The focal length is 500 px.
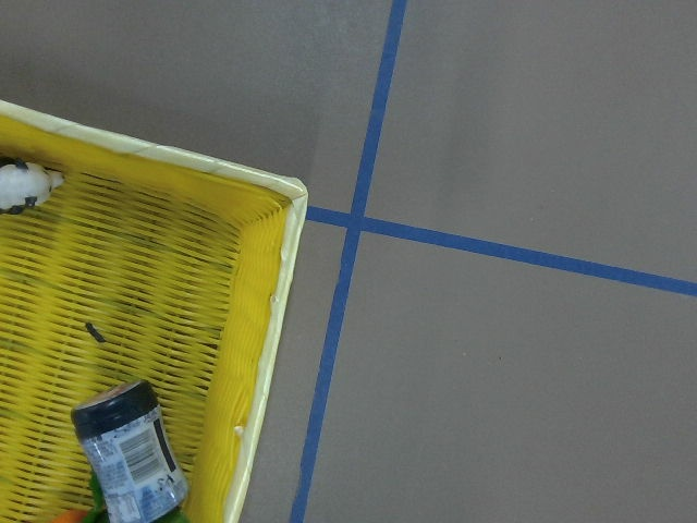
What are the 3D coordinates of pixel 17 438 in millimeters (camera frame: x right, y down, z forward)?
(-219, 119, 331)

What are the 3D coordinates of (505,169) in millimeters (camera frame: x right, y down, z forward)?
(115, -66, 368)

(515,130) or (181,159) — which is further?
(515,130)

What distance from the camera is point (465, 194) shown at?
366mm

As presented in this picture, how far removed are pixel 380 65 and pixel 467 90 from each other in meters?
0.066

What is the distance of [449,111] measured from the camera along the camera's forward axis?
1.187 ft

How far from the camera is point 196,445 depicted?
13.41 inches

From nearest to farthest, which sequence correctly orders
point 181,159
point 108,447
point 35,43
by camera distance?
1. point 181,159
2. point 108,447
3. point 35,43

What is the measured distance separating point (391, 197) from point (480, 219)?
0.068 metres

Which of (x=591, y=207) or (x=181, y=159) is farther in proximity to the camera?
(x=591, y=207)

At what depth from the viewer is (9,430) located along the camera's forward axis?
33.0 centimetres

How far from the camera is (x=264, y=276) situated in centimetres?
29.4

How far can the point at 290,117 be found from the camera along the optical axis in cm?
35.1

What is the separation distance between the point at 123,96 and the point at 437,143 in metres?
0.219

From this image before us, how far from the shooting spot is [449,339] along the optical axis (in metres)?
0.369

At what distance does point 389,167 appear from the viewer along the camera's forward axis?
35.9 cm

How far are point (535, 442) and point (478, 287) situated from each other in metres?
0.127

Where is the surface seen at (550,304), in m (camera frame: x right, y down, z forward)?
(0.151, 0.034, 0.376)

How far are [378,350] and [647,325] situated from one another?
20.9 centimetres

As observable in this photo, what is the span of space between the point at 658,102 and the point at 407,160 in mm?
197

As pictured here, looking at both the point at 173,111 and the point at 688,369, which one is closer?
the point at 173,111

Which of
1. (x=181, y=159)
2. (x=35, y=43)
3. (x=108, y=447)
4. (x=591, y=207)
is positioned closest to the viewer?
(x=181, y=159)

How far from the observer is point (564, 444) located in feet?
1.253
